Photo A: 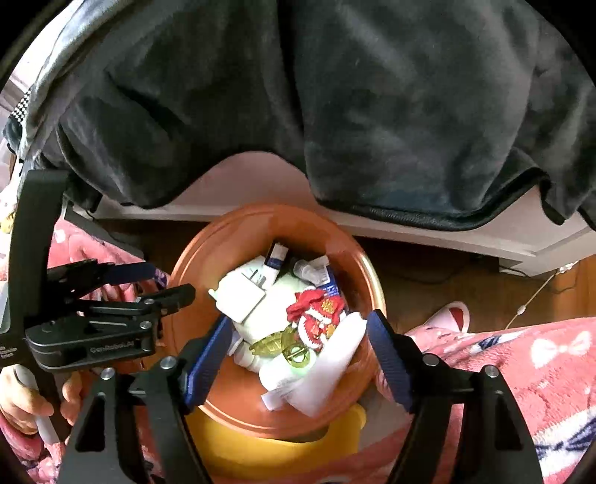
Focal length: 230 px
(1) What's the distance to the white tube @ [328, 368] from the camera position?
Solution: Its depth is about 19.0 cm.
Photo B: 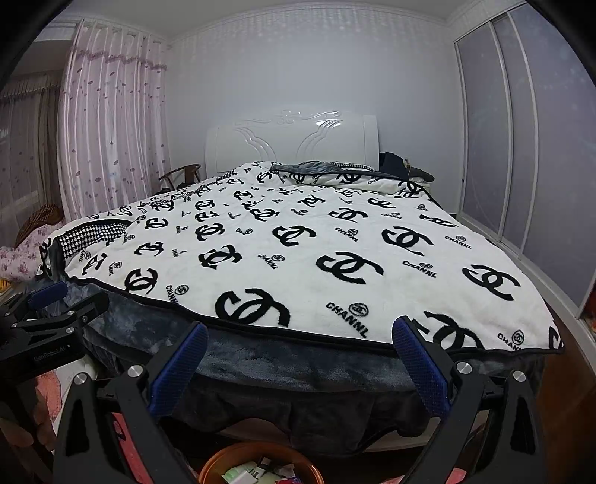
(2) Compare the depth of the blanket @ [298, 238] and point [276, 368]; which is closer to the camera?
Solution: Point [276, 368] is closest.
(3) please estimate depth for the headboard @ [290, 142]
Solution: It's roughly 200.7 cm from the lens.
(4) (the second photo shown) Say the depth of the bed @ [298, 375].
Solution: The depth is 23.9 cm.
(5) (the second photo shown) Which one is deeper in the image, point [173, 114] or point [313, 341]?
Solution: Point [173, 114] is further.
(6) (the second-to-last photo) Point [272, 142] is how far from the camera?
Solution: About 16.2 cm.
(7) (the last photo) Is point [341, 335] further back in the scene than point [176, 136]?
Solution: No.
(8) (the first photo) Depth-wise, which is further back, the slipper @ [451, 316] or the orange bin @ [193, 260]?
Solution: The slipper is further away.
